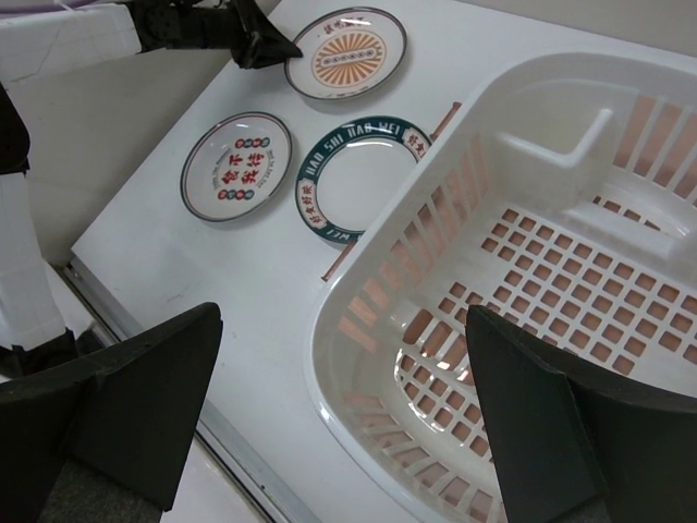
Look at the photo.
How far apart are the jaw tips and the dish rack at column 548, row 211? (in inches)
=> 15.7 inches
